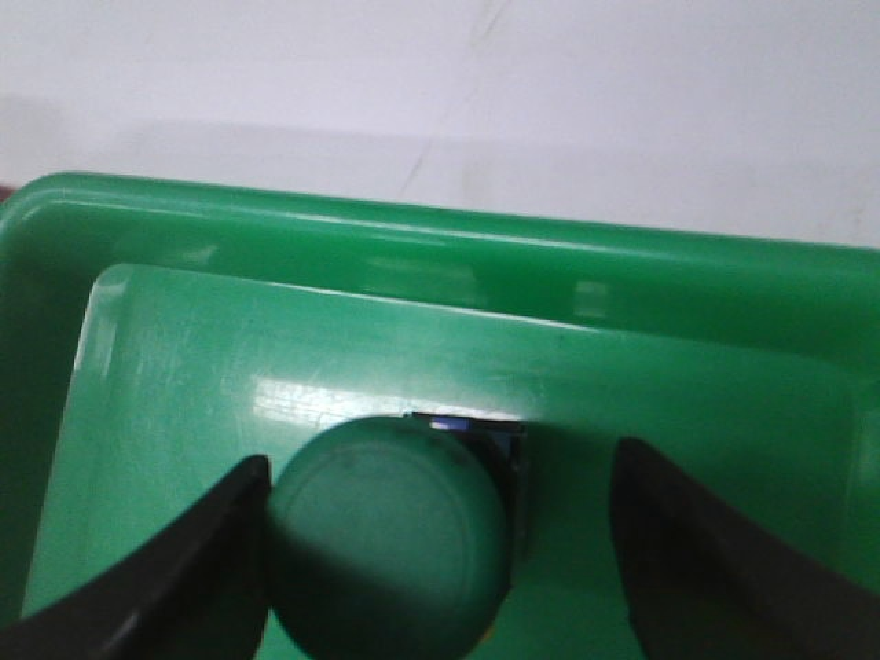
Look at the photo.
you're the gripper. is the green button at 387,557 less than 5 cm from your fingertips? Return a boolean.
true
